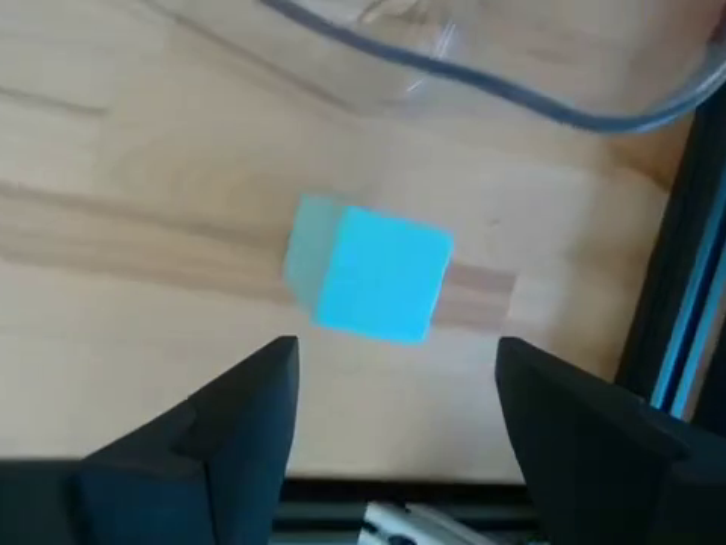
Relative to the point at 427,262, how far back does the dark frame rail near 720,227 sit? No need to be exact. 9 centimeters
Which has more distance from the camera: the point at 424,261 or the point at 672,523? the point at 424,261
Estimate the distance between the camera and the point at 725,208. No need to be exact. 20 centimeters
